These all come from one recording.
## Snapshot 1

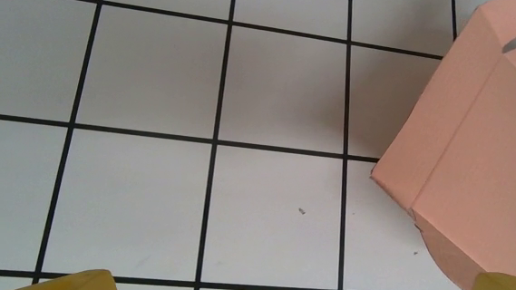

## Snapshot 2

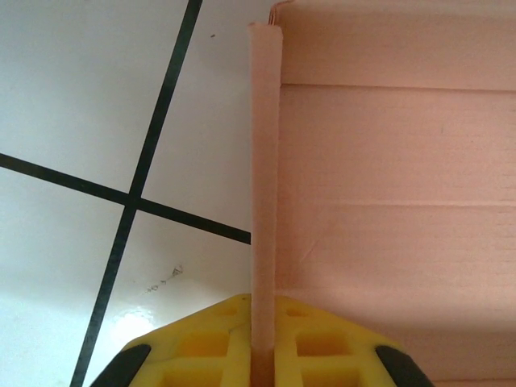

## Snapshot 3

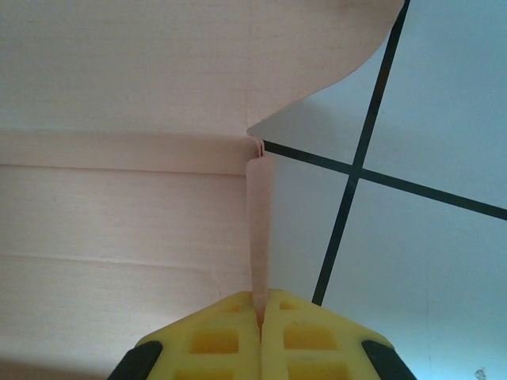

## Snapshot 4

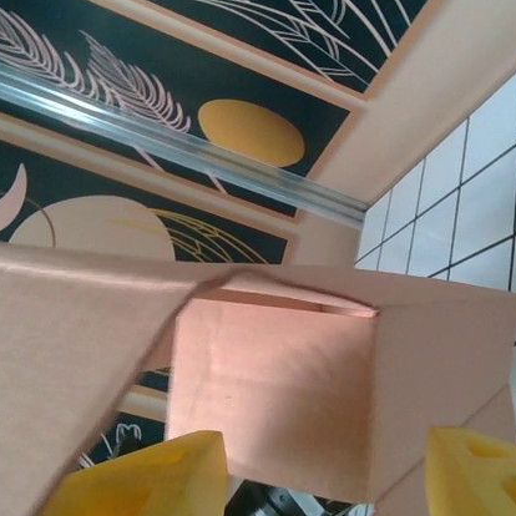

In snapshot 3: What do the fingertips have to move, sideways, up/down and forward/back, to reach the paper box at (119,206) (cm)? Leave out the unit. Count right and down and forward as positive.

[-5.6, -1.2, 4.1]

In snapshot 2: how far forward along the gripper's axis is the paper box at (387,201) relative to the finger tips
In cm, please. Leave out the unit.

2.6

